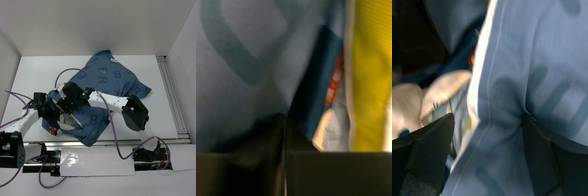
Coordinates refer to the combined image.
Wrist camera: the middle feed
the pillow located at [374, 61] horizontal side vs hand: right
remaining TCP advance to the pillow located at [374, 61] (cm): 2.5
